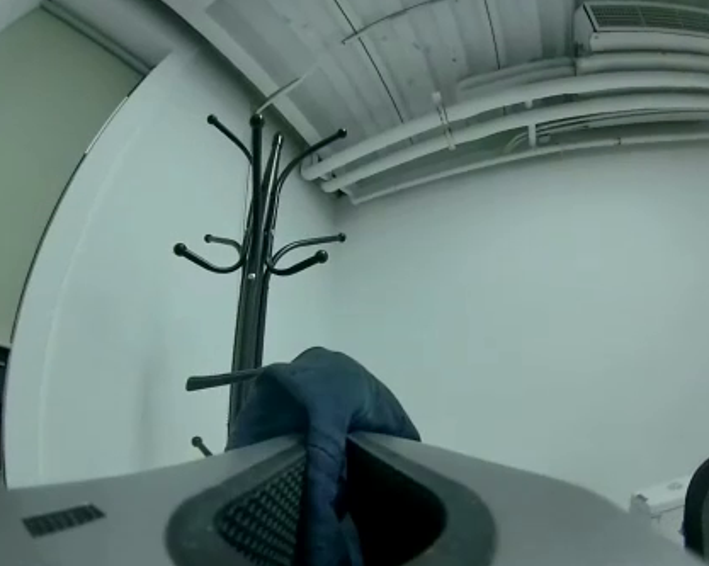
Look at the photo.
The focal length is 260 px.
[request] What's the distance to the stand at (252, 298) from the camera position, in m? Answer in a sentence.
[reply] From where the picture was taken, the stand at (252, 298) is about 0.41 m away.
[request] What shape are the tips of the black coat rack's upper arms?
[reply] The tips are round, like small balls.
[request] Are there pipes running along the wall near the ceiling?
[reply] Yes, there are.
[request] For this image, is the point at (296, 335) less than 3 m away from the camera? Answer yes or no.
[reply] yes
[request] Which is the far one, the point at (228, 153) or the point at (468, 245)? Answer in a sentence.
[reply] Of the point at (228, 153) and the point at (468, 245), the one sitting further away is the point at (468, 245).
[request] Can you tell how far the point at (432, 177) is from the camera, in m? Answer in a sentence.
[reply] The range from the camera to the point at (432, 177) is 1.72 m.
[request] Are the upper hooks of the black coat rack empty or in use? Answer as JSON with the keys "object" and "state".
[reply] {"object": "upper hooks of the black coat rack", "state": "empty"}
